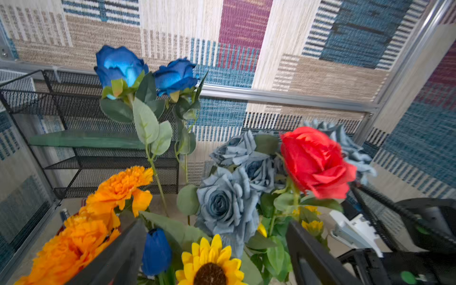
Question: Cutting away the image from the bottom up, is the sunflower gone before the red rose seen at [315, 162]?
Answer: yes

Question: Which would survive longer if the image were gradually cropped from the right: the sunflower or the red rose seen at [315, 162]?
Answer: the sunflower

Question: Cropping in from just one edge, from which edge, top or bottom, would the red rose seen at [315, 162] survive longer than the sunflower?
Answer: bottom

